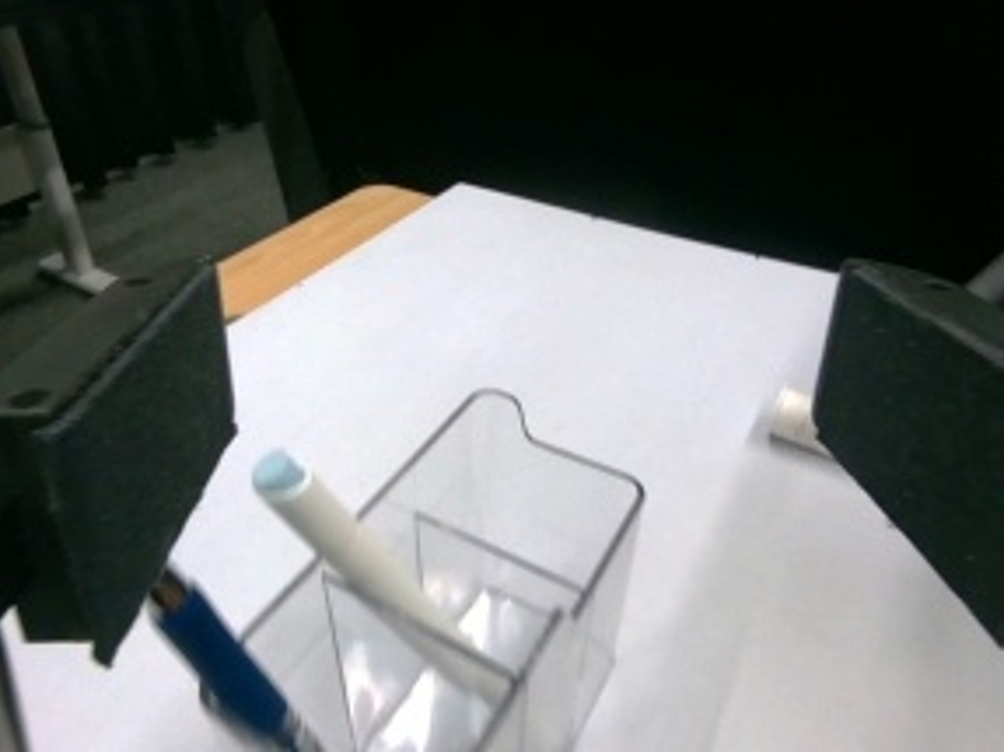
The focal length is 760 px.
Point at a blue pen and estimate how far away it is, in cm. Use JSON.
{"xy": [243, 701], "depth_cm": 16.4}
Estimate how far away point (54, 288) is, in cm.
189.5
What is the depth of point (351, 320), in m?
0.481
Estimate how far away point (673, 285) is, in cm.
50.8
